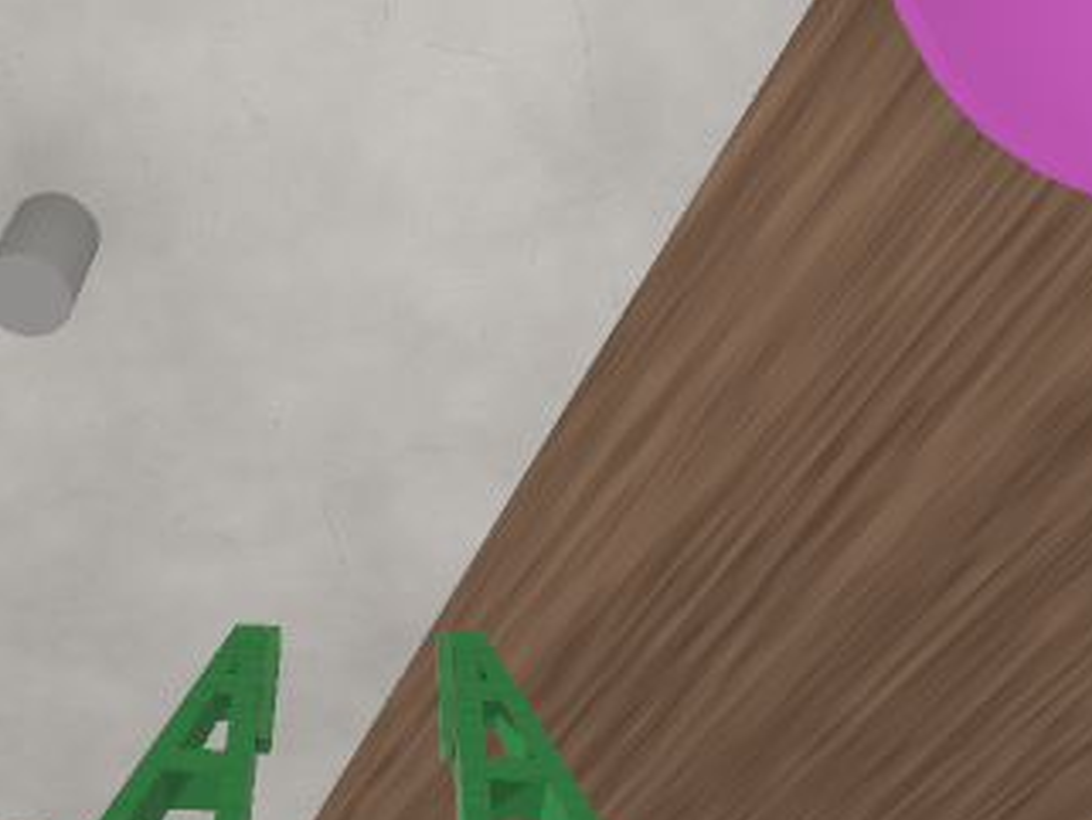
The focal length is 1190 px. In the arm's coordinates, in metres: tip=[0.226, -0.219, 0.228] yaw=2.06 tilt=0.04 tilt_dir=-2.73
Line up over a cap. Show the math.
Cap: at (39, 267)
Spot straight below the gripper: (370, 188)
Offset right in the image ≈ -0.071 m
Offset up in the image ≈ -0.006 m
Image right, in the arm's axes = (cos(yaw), sin(yaw)) = (cos(2.06), sin(2.06)) = (-0.470, 0.883)
Image up, in the arm's axes = (-sin(yaw), cos(yaw)) = (-0.883, -0.470)
Move = offset right × image right + offset up × image up = -0.071 × (-0.470, 0.883) + (-0.006) × (-0.883, -0.470) = (0.039, -0.060) m
Goal = tip + move = (0.226, -0.219) + (0.039, -0.060) = (0.265, -0.279) m
Distance to move = √(0.039² + (-0.060)²) = 0.072 m
Lined up already (within 0.02 m)? 0.072 ≥ 0.02, so no
